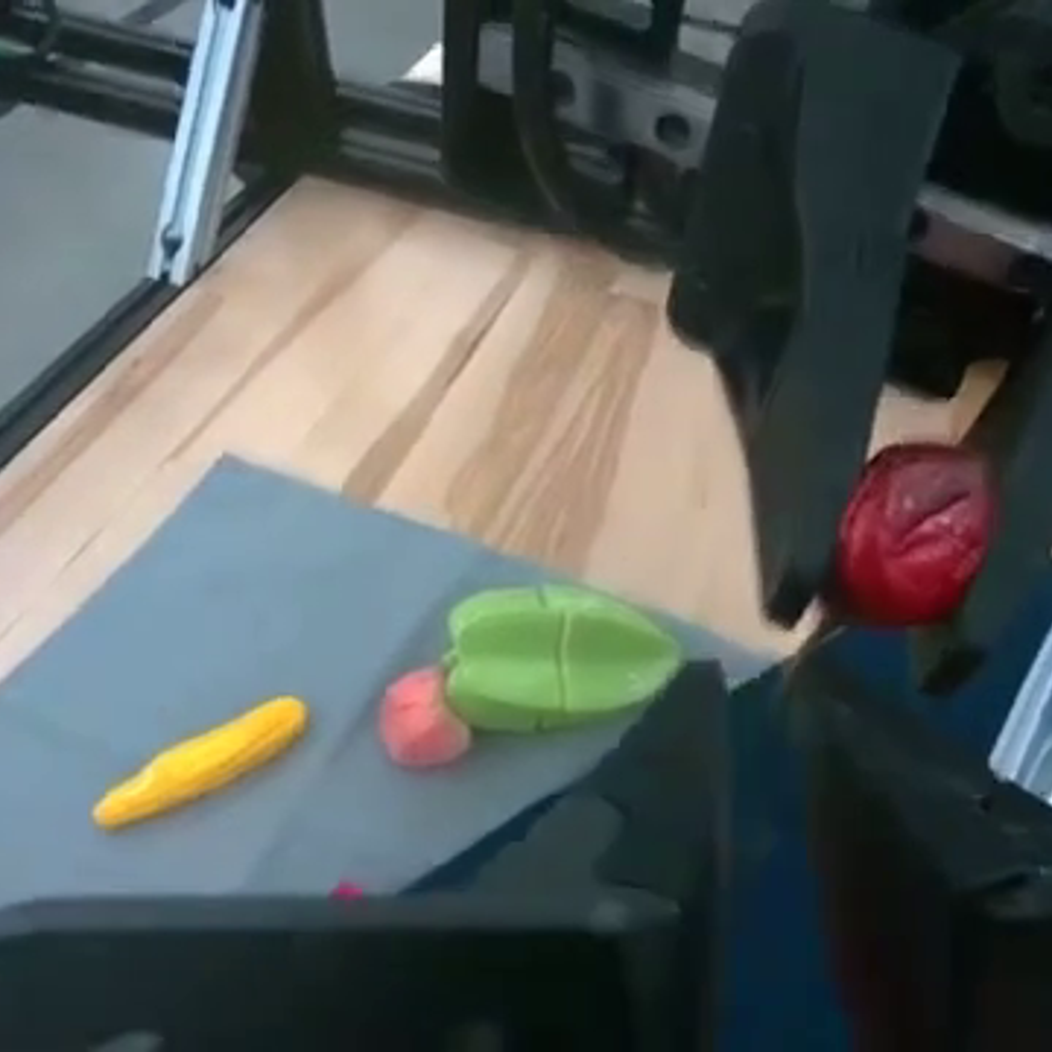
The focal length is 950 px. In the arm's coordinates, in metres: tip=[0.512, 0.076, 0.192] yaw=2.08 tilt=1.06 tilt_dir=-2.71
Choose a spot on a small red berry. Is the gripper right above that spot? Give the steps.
Small red berry: pixel (916, 533)
Going straight down, the gripper lands: below the image
Gap right in the image ≈ 0.014 m
Gap up in the image ≈ 0.011 m
Image right, in the arm's axes = (cos(yaw), sin(yaw)) = (cos(2.08), sin(2.08)) = (-0.487, 0.873)
Image up, in the arm's axes = (-sin(yaw), cos(yaw)) = (-0.873, -0.487)
Move = gap right × image right + gap up × image up = 0.014 × (-0.487, 0.873) + 0.011 × (-0.873, -0.487) = (-0.016, 0.007) m
Target = tip + move = (0.512, 0.076) + (-0.016, 0.007) = (0.496, 0.083) m
Length of the move = √((-0.016)² + 0.007²) = 0.017 m
Lined up (within 0.02 m)? 0.017 < 0.02, so yes
